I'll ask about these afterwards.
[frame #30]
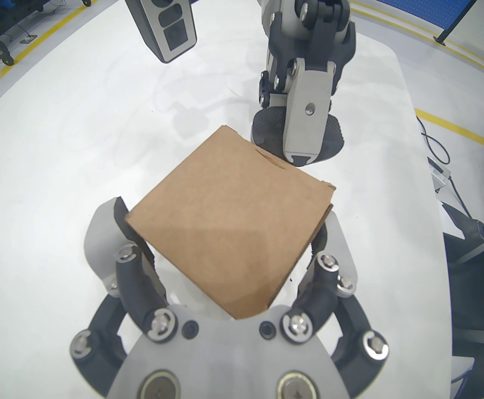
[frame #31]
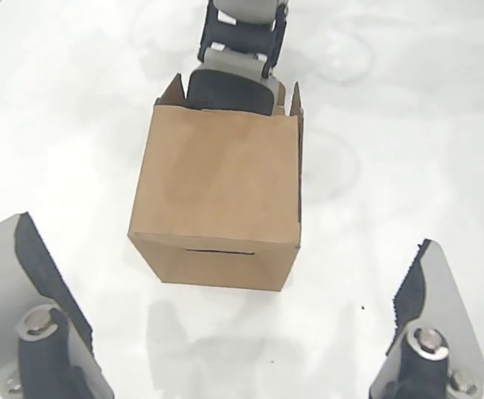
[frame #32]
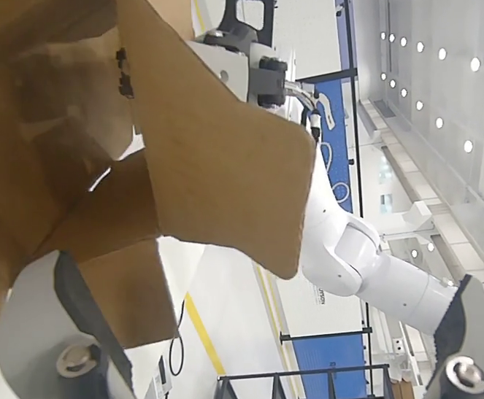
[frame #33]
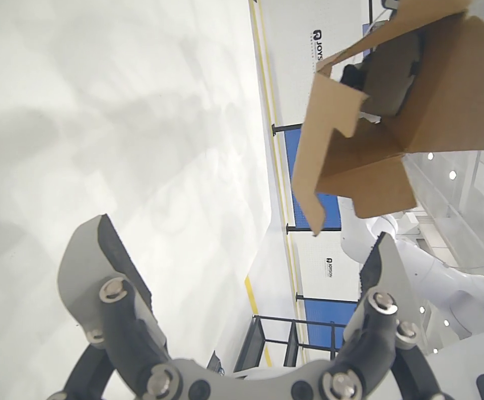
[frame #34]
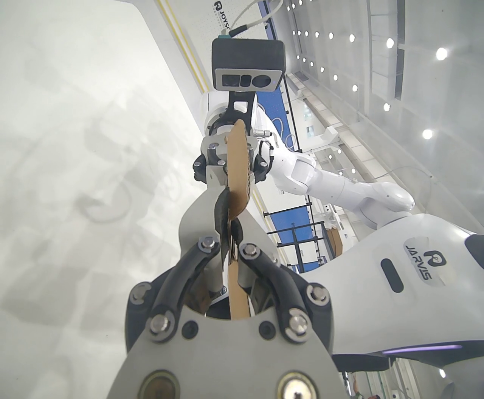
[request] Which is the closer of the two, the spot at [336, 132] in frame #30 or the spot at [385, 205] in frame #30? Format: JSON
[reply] {"answer": "spot at [336, 132] in frame #30"}
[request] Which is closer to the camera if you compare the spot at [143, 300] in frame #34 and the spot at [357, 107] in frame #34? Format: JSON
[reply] {"answer": "spot at [143, 300] in frame #34"}
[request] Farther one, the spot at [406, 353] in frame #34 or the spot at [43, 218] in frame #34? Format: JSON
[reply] {"answer": "spot at [406, 353] in frame #34"}
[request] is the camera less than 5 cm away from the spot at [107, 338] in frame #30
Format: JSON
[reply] {"answer": false}
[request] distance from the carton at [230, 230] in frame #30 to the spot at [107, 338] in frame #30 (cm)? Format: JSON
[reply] {"answer_cm": 6.7}
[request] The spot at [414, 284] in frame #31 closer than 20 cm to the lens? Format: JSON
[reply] {"answer": true}
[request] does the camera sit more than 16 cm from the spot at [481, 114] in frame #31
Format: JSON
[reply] {"answer": true}
